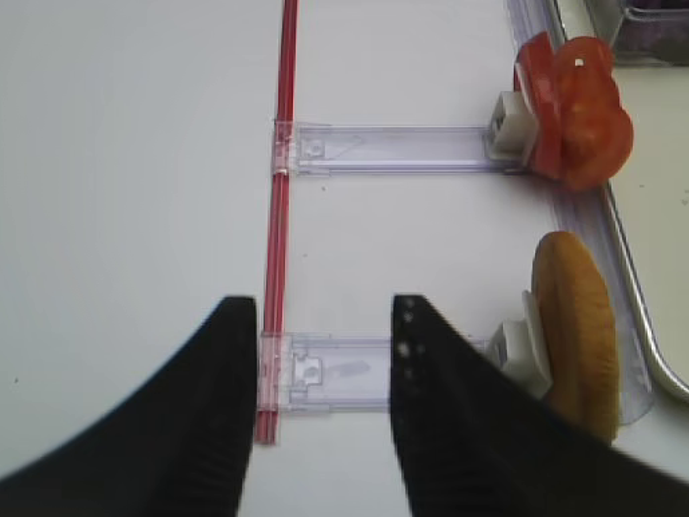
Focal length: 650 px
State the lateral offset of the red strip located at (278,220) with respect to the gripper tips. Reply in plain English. 0.023 m to the left.
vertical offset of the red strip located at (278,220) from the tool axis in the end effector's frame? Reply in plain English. The gripper should go 0.087 m down.
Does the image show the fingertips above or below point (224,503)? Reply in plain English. In the image, the fingertips are above point (224,503).
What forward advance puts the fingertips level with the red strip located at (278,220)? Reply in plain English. Looks like 0.249 m.
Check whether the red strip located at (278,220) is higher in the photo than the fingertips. Yes.
